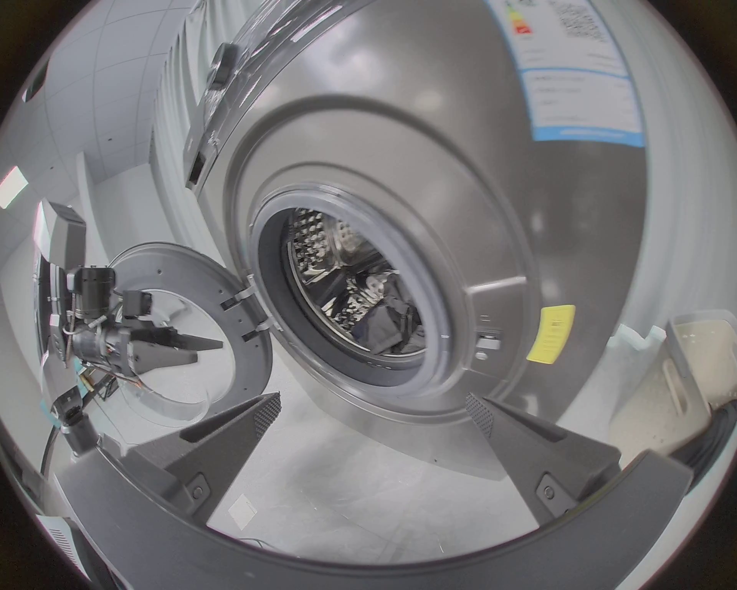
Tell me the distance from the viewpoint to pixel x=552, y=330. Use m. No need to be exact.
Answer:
Approximately 0.11 m
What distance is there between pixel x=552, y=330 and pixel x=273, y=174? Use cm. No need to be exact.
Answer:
Approximately 28 cm
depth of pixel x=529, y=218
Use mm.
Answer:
Approximately 86 mm
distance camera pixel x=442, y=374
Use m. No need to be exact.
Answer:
Approximately 0.20 m
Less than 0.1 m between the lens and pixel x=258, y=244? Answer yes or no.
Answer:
No
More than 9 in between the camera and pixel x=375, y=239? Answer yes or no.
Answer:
No
